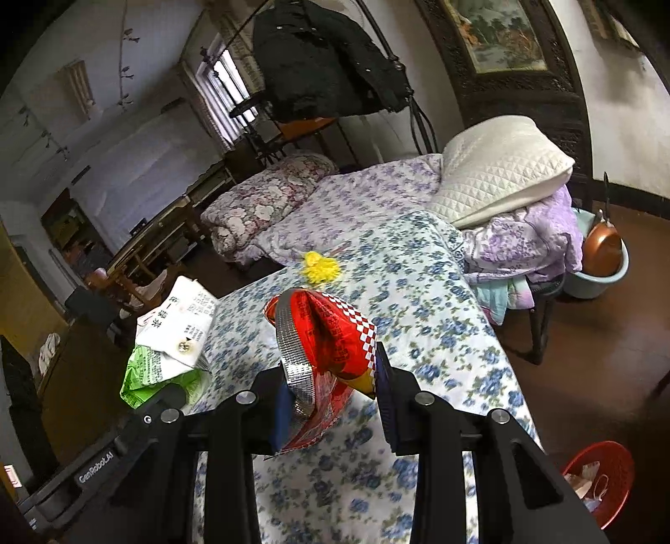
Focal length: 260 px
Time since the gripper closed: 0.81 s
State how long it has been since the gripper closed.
0.81 s
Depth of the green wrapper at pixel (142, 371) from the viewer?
approximately 12.0cm
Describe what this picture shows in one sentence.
A black gripper holds a crumpled red and silver wrapper above a bed with a blue floral sheet, in a cluttered room with more bedding, a jacket on a rack and a red bin on the floor.
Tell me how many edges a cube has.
A cube has 12 edges.
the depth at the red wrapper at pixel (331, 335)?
approximately 10.0cm
